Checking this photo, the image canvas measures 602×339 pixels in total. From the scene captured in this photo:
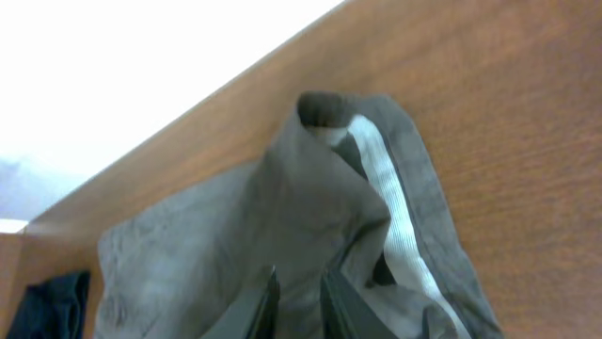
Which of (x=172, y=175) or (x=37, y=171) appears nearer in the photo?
(x=172, y=175)

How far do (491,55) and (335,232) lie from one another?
0.576 ft

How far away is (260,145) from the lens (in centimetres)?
33.8

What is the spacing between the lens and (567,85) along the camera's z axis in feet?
0.607

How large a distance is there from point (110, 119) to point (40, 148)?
0.567 feet

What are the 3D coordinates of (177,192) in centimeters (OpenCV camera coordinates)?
(-16.6, 3.3, 41.7)

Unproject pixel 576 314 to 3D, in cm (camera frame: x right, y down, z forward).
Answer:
(14.7, 7.7, 16.0)

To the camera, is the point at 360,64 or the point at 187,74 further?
the point at 187,74

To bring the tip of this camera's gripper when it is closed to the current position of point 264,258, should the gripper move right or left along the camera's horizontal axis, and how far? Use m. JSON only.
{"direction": "left", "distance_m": 0.032}

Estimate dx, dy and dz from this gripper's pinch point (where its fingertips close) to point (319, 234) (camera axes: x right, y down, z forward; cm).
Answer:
(1.8, 2.2, 16.9)

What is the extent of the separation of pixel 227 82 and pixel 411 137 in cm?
26.7

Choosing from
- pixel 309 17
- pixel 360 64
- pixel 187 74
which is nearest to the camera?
pixel 360 64

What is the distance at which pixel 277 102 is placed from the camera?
0.339 metres

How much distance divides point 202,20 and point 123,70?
13.6cm

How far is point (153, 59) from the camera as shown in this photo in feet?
1.239

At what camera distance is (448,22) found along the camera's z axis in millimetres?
241

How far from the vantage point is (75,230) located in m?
0.609

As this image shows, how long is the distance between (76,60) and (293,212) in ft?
1.067

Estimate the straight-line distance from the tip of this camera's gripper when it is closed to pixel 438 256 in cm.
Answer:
14.8

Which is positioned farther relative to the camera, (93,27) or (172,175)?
(172,175)

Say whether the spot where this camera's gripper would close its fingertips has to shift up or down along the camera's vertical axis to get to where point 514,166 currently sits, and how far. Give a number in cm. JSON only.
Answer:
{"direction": "up", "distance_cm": 3.6}

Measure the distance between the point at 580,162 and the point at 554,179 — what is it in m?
0.015

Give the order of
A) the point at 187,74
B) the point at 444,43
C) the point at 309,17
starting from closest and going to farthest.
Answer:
the point at 444,43, the point at 309,17, the point at 187,74

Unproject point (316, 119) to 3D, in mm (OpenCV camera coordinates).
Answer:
(17, -46, 288)

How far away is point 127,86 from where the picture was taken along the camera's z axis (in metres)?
0.417

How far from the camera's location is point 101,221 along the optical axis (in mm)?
547

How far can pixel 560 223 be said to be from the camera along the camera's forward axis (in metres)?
0.172
